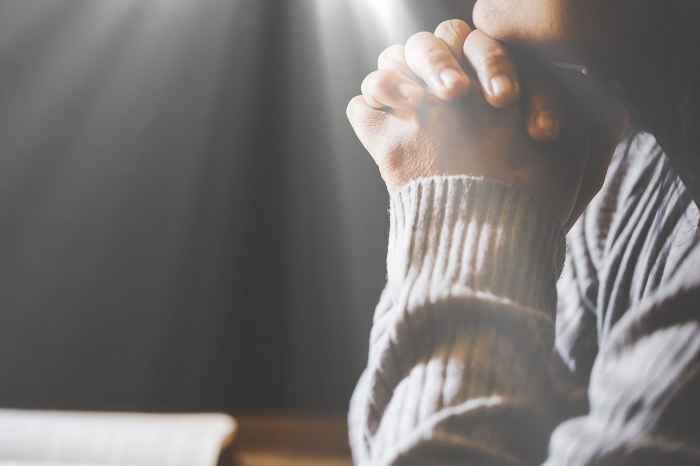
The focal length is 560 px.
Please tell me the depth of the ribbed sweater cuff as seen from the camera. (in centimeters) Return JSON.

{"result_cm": 23.8}

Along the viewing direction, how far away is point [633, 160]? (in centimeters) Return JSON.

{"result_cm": 25.4}

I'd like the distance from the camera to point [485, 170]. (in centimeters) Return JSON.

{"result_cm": 25.2}

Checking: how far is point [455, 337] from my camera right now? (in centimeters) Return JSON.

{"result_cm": 22.2}

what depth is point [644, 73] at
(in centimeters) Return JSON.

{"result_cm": 24.1}

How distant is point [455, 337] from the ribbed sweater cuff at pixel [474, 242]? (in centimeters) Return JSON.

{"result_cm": 4.3}

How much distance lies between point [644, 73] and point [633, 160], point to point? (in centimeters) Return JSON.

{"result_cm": 3.8}

